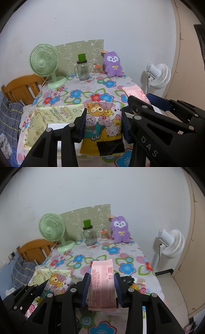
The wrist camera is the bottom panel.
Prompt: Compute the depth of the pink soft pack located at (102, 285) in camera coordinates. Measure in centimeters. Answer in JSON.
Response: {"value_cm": 11.3}

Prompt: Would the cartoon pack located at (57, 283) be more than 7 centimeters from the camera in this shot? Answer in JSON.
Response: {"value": true}

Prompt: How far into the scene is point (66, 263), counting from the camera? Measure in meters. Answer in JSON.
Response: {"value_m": 0.449}

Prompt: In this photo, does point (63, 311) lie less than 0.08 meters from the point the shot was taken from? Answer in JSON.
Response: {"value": true}

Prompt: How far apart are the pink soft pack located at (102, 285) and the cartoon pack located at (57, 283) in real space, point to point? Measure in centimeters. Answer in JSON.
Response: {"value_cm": 7.3}

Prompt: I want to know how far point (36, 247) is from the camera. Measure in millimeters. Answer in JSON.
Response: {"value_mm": 728}

